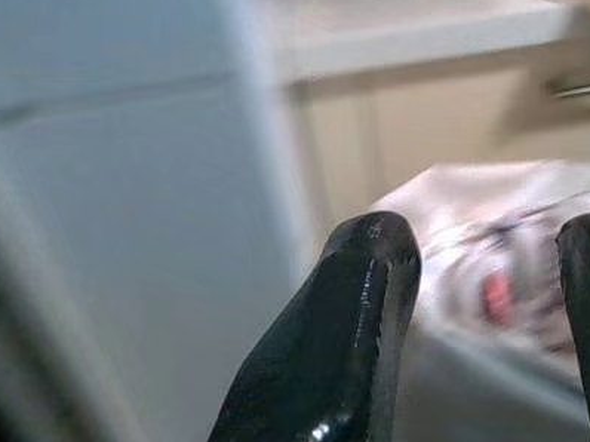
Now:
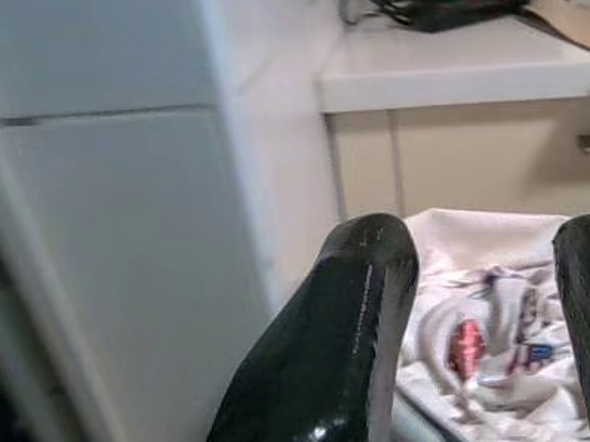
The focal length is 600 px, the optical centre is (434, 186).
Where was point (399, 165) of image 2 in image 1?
[373, 128]
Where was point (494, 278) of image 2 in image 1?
[505, 229]
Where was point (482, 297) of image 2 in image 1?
[500, 248]
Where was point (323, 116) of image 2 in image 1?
[297, 81]
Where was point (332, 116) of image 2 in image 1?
[307, 80]
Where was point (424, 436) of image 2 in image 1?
[525, 386]
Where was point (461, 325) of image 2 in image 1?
[486, 278]
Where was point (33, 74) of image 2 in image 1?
[24, 56]
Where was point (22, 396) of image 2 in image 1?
[29, 425]
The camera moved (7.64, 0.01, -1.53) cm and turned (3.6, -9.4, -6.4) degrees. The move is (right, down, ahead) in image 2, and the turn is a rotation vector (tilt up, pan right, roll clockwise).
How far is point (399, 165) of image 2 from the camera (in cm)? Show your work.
Same point in image 1: (373, 128)
Lens distortion: small
With the camera's turn undone = (373, 128) rotated by (-3.6, 9.4, 6.4) degrees = (476, 165)
Disparity in x = 476 - 399 = 77 px
Pixels from centre = 476 - 434 = 42 px
Depth = (focal length * move right - pixels from centre * move ahead) / disparity = (600 * 7.64 - 42 * (-1.53)) / 77 = (4584 - (-64.26)) / 77 = 4648.26 / 77 = 60.4 cm
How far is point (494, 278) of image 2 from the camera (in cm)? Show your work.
Same point in image 1: (505, 229)
Lens distortion: small
With the camera's turn undone = (505, 229) rotated by (-3.6, 9.4, 6.4) degrees = (601, 283)
Disparity in x = 601 - 494 = 107 px
Pixels from centre = 601 - 434 = 167 px
Depth = (focal length * move right - pixels from centre * move ahead) / disparity = (600 * 7.64 - 167 * (-1.53)) / 107 = (4584 - (-255.51)) / 107 = 4839.51 / 107 = 45.2 cm
